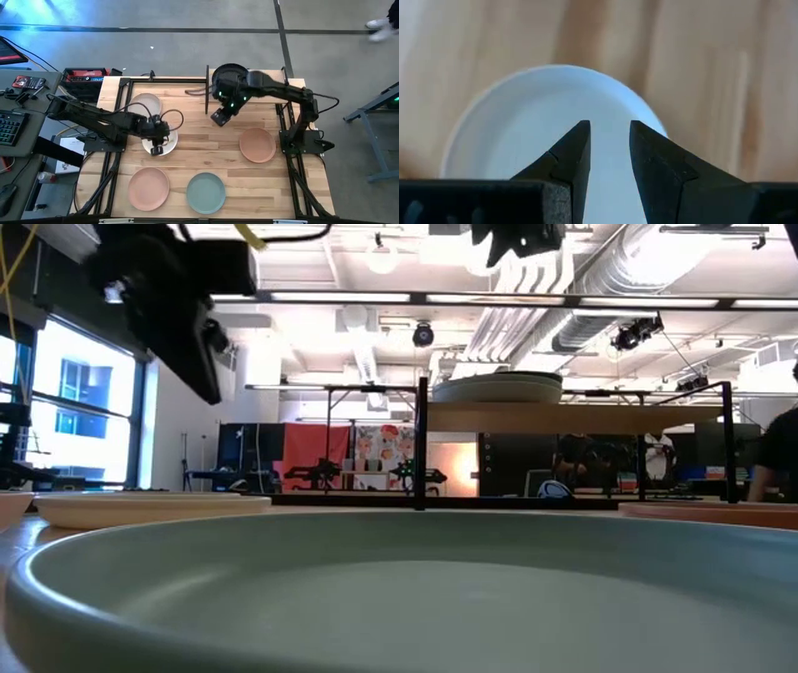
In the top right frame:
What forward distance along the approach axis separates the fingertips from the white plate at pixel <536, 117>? around 9.9 centimeters
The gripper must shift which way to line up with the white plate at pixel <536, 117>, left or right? left
